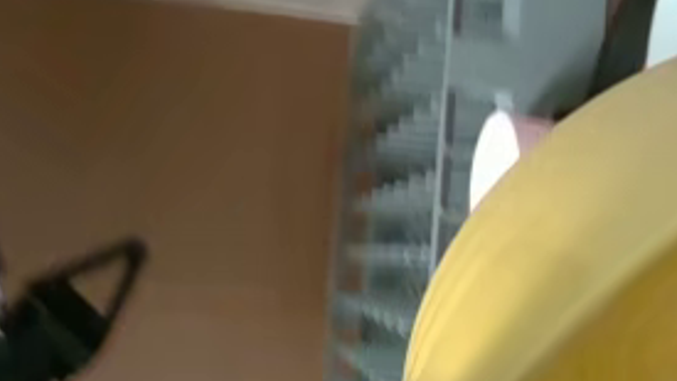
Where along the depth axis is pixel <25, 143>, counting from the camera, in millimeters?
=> 1126
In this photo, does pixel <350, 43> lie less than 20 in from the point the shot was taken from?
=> no
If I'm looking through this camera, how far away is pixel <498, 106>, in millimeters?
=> 497
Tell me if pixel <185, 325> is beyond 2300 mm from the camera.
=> no
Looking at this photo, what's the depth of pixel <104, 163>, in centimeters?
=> 113.4
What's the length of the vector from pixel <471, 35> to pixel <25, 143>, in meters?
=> 0.812
